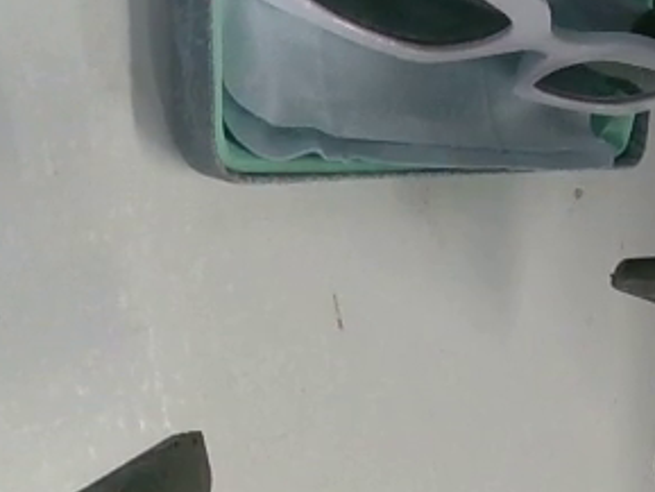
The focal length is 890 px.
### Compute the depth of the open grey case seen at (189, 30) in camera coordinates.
It's roughly 19.1 centimeters from the lens.

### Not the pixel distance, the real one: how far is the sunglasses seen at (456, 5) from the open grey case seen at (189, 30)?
I get 6.3 centimeters.

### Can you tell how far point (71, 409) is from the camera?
The depth is 19.3 centimeters.

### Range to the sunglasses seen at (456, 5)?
Around 21.1 centimeters.

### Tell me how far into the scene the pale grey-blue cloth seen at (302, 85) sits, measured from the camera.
Around 20.9 centimeters.

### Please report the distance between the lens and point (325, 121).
Looks like 21.3 centimeters.

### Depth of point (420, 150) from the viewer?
Depth: 23.1 centimeters.

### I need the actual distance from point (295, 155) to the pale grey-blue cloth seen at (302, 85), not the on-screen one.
Roughly 1.7 centimeters in a straight line.

